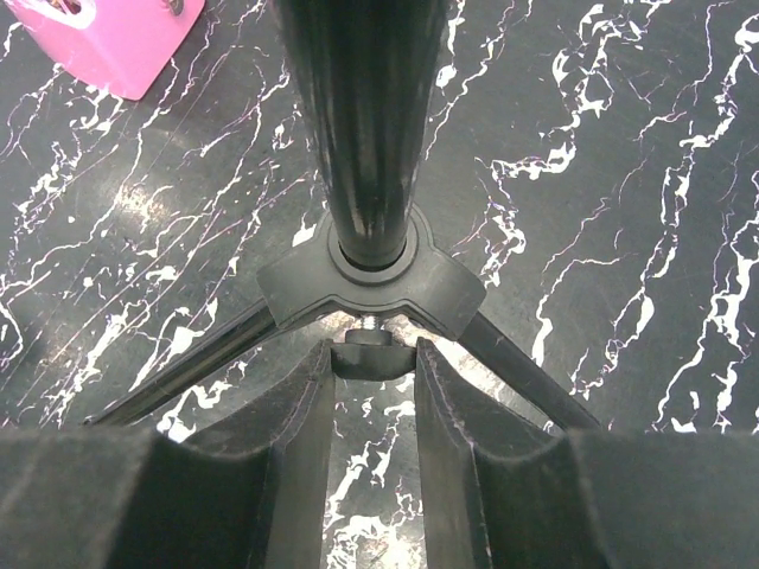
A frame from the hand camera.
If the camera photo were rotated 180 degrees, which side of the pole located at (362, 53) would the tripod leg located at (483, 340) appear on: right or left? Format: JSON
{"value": "left"}

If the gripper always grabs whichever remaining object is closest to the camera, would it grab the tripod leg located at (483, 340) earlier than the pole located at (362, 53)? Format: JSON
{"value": "no"}

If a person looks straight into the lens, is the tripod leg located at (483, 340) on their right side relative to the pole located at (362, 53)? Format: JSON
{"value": "no"}

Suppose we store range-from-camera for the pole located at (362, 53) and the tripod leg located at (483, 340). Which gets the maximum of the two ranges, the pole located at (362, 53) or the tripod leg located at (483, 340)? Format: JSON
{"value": "the tripod leg"}

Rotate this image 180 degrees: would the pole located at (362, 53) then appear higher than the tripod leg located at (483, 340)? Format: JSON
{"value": "no"}

